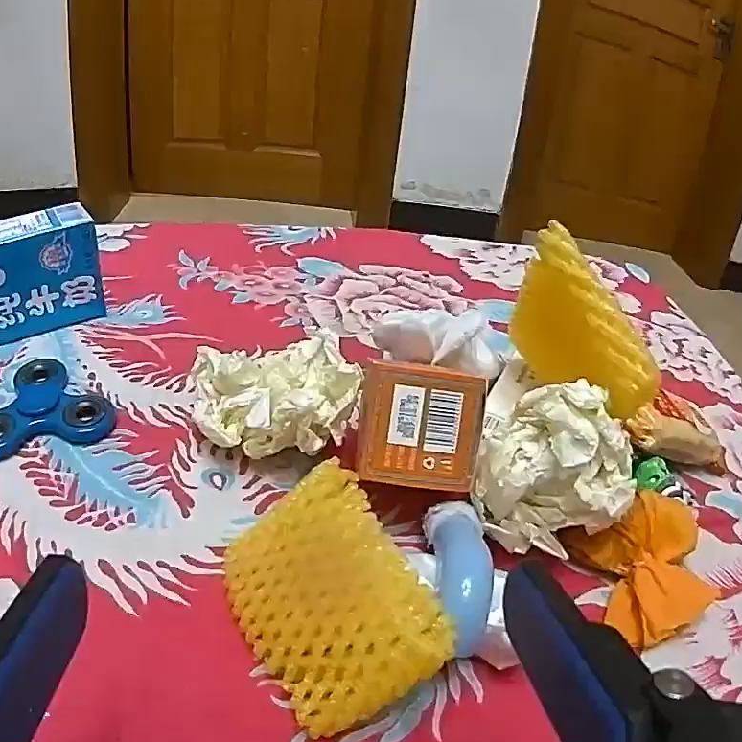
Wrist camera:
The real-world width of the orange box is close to 4.5 centimetres.
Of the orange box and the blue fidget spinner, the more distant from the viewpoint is the blue fidget spinner.
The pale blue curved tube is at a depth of 19.9 centimetres.
